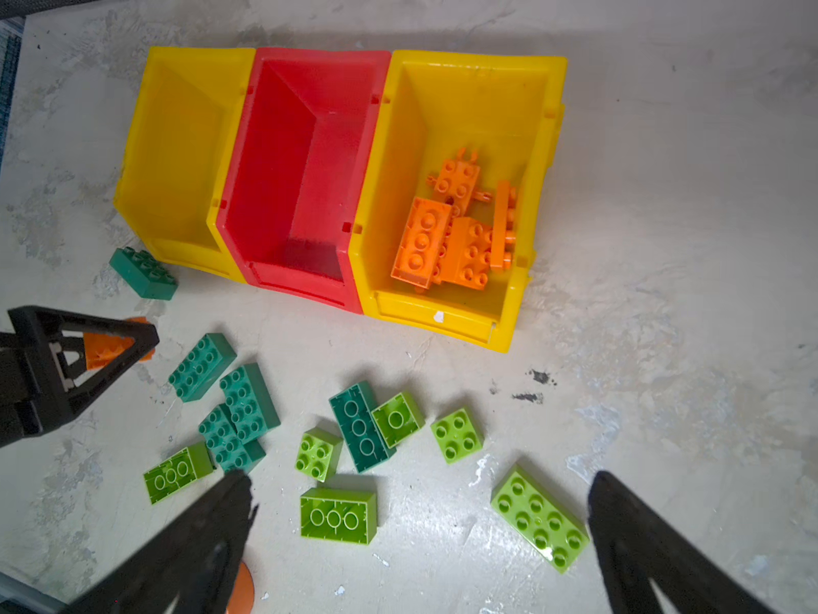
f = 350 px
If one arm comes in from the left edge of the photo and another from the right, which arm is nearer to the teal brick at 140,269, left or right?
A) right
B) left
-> B) left
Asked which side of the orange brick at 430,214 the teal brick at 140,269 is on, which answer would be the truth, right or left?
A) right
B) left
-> B) left
